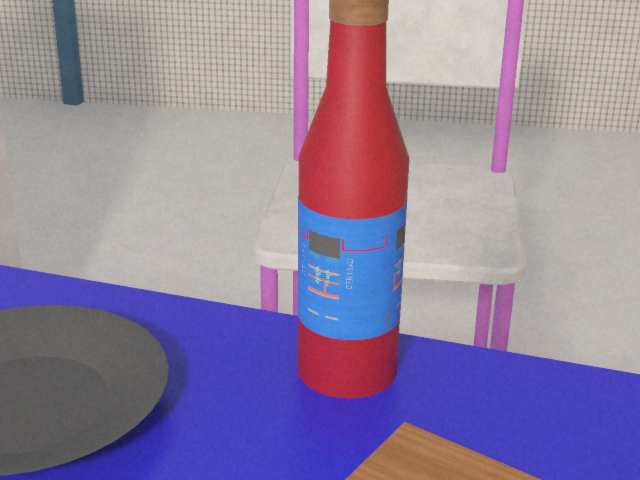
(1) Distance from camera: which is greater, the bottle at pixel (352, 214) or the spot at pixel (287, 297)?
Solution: spot at pixel (287, 297)
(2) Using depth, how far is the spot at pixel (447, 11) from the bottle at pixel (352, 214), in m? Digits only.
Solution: 1.33
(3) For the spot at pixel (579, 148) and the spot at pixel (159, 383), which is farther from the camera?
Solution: spot at pixel (579, 148)
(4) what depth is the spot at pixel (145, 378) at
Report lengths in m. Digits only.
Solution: 0.57
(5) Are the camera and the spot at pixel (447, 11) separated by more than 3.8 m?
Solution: nope
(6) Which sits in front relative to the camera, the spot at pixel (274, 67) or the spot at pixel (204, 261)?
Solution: spot at pixel (204, 261)
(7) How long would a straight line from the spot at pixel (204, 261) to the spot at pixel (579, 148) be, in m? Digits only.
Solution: 1.39
